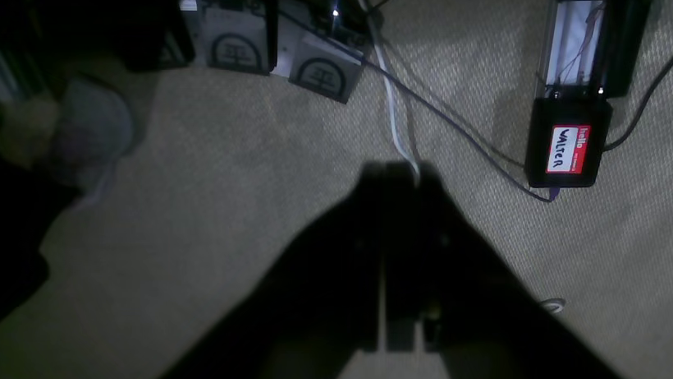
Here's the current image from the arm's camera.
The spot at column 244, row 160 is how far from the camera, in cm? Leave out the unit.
53.1
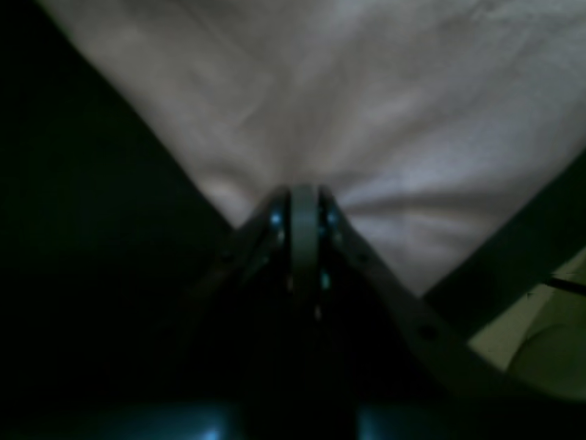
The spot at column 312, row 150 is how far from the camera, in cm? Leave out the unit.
13.2
